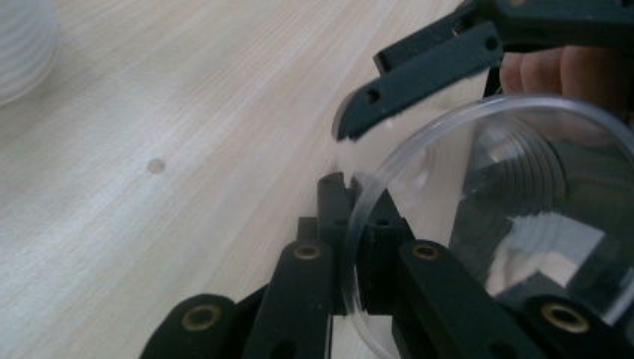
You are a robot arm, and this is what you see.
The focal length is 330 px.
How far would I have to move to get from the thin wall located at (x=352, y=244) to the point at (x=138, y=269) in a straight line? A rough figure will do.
81 mm
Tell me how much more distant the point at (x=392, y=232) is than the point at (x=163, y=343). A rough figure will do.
25 mm
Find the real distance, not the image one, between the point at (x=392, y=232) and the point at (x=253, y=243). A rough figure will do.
77 mm
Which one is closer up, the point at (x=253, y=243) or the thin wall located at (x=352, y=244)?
The thin wall located at (x=352, y=244)
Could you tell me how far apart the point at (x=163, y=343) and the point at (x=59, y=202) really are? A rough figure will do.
88 mm
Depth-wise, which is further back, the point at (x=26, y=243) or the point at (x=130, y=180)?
The point at (x=130, y=180)
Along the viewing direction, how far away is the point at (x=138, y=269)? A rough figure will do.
114 mm
